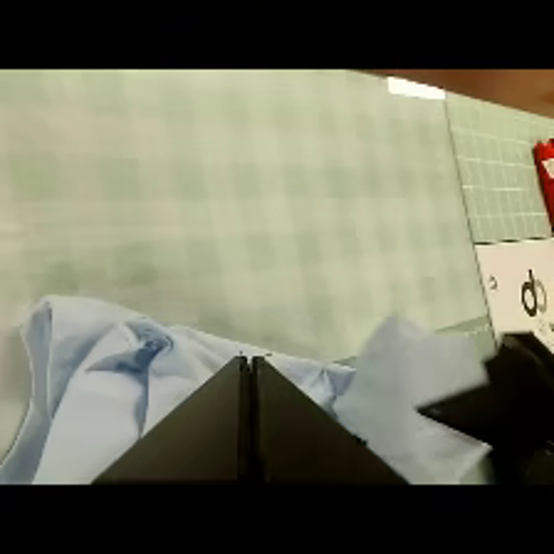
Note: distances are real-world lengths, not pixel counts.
Query: Based on this photo, what's the distance between the point at x=535, y=302 and the point at x=305, y=204? Answer in a sentence.
Result: The distance from the point at x=535, y=302 to the point at x=305, y=204 is 56.5 centimeters.
Query: distance from camera to the point at x=305, y=204? Answer in a sentence.
Result: Seen from the camera, the point at x=305, y=204 lies at a depth of 69.5 centimeters.
Query: What depth does the camera see the point at x=535, y=302 at? Answer in a sentence.
Result: The camera is separated from the point at x=535, y=302 by 103.9 centimeters.
Query: What's farther from the viewpoint: the point at x=547, y=211 or the point at x=164, y=142? Answer in a sentence.
Result: Of the point at x=547, y=211 and the point at x=164, y=142, the one farther from the camera is the point at x=547, y=211.
Query: Seen from the camera, which is farther off, the point at x=70, y=364 or the point at x=283, y=325? Answer in a sentence.
Result: Between the point at x=283, y=325 and the point at x=70, y=364, the one that lies farther from the camera is the point at x=283, y=325.
Query: How far from the camera would you say the point at x=18, y=161 is? Answer in a sentence.
Result: In this image, the depth of the point at x=18, y=161 is roughly 47.7 centimeters.
Query: Estimate the real-world distance between the point at x=547, y=211 and the point at x=164, y=142. Answer in a sentence.
Result: The estimated distance from the point at x=164, y=142 to the point at x=547, y=211 is 87.0 centimeters.
Query: how far is it the point at x=70, y=364 to the point at x=283, y=325
Answer in a sentence.
Result: The distance of the point at x=70, y=364 from the point at x=283, y=325 is about 24.1 centimeters.
